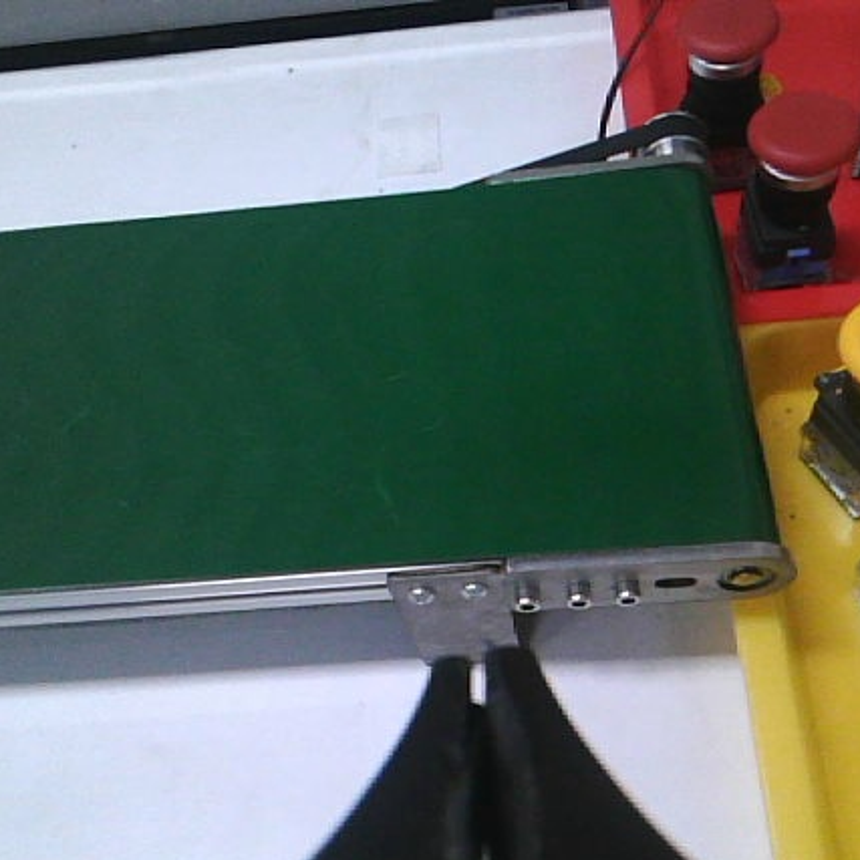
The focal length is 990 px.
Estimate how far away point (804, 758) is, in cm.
28.6
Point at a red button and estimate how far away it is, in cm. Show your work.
Location: (726, 31)
Edge pixels: (681, 32), (776, 32)
Span in the image = 776 - 681 = 95 px
Physical span ≈ 3.4 cm
Distance = focal length * physical span / span in the image = 990 * 3.4 / 95 = 35.4 cm
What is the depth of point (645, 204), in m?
0.343
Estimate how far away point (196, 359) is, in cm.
33.0
